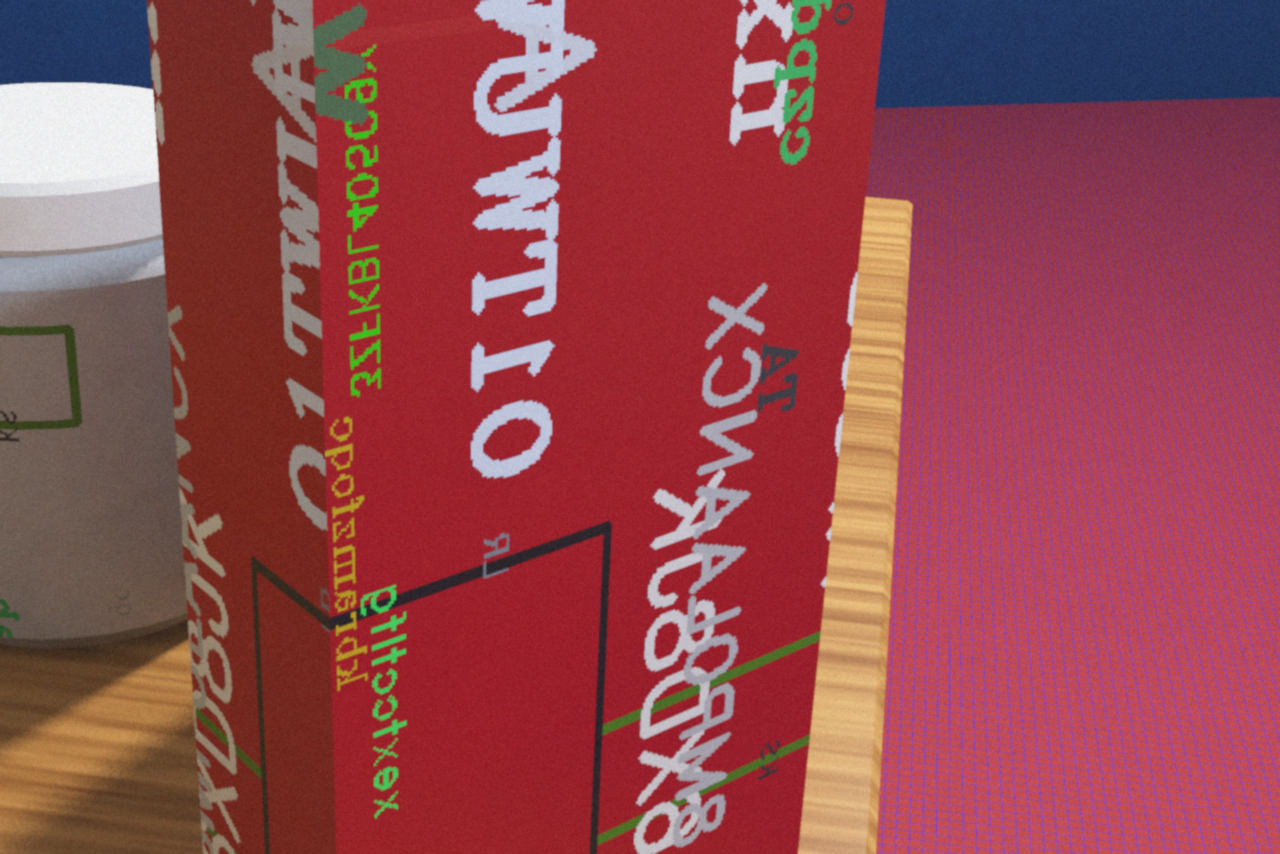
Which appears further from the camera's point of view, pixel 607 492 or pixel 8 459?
pixel 8 459

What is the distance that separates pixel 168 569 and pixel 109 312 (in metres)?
0.061

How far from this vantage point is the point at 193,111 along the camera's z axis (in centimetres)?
22.6

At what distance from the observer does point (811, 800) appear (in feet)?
1.179

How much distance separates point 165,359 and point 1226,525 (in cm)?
219.5

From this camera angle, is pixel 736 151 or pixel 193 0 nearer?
pixel 193 0

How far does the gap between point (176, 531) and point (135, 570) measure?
1.2 cm

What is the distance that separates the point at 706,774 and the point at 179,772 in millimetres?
120

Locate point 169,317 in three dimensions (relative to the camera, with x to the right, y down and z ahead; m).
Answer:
(-0.063, -0.015, 0.246)

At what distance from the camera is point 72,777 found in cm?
35.5

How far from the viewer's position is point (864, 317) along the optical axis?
596 mm

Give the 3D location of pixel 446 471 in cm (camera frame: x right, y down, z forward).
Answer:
(-2.5, 0.6, 23.4)

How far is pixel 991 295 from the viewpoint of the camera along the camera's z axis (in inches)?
122.97

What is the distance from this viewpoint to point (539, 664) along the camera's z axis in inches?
10.17

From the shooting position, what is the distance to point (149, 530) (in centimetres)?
38.6

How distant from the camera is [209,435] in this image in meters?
0.245

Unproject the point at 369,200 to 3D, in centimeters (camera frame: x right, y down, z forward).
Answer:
(-3.1, -2.6, 21.2)

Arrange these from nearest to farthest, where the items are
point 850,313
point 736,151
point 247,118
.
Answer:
1. point 247,118
2. point 736,151
3. point 850,313

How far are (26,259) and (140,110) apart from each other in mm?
57

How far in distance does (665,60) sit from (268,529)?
79 millimetres

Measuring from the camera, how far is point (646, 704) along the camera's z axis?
0.277m

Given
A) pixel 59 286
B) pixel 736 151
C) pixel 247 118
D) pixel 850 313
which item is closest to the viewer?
pixel 247 118

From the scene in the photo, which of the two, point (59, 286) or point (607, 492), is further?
point (59, 286)
